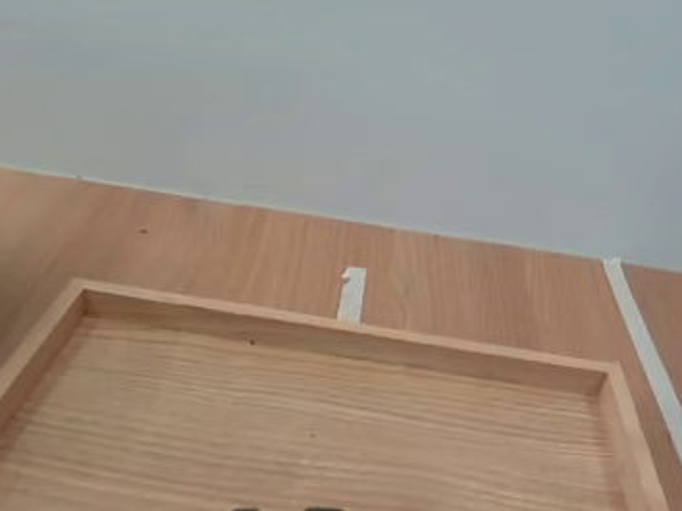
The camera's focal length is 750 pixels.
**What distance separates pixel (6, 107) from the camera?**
That's 48.0 cm.

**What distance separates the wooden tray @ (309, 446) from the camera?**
That's 29.6 cm.

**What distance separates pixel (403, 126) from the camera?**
That's 45.9 cm.

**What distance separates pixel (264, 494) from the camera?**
That's 27.1 cm.

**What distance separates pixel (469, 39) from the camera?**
That's 43.1 cm.

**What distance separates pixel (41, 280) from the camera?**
That's 39.3 cm.

